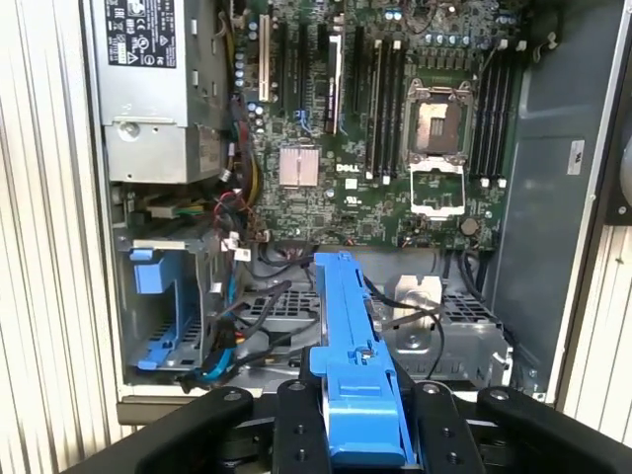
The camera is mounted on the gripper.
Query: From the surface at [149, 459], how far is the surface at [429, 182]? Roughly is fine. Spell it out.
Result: four hundred thirty-three millimetres
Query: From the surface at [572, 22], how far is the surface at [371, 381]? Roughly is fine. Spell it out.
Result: four hundred eleven millimetres
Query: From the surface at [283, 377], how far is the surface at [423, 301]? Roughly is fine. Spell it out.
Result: one hundred sixty-six millimetres
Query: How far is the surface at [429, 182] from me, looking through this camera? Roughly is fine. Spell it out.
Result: four hundred sixty-five millimetres
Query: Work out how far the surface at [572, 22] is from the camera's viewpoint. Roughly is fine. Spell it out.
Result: three hundred fifty-eight millimetres
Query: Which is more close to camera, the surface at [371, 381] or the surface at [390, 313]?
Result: the surface at [371, 381]
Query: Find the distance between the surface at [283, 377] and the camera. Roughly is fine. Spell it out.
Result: four hundred seven millimetres
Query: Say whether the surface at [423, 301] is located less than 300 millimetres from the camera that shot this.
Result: nope
